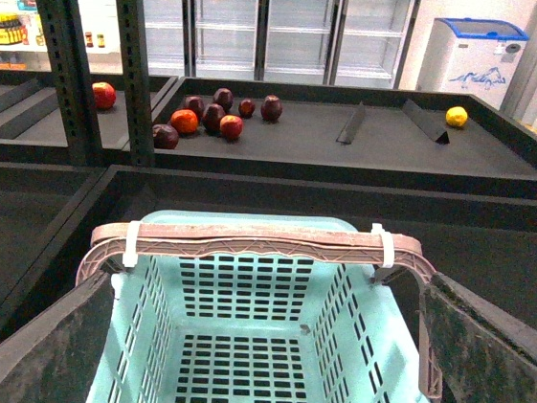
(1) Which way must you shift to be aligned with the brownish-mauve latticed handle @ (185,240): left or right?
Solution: Left
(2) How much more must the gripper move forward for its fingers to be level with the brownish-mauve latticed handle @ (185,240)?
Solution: 16.5 cm
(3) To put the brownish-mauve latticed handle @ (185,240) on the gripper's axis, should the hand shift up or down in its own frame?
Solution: Down
